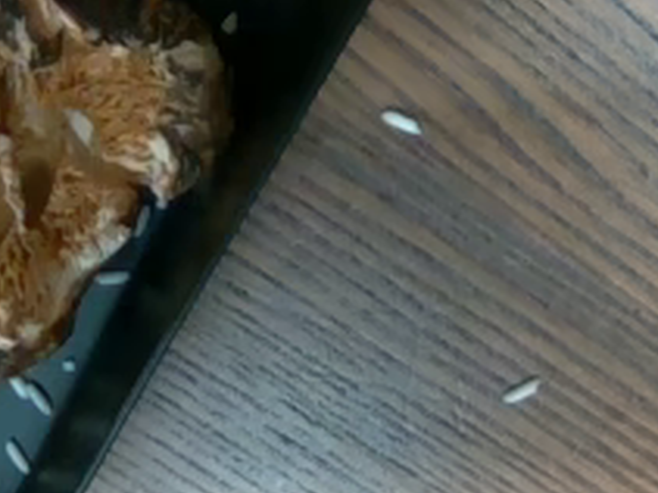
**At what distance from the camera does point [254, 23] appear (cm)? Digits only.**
15.0

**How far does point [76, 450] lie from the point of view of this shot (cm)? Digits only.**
17.7

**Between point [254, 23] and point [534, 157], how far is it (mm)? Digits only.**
47

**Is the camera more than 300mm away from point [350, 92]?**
No.

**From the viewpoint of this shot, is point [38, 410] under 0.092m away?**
No.

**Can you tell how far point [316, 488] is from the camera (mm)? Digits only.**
182

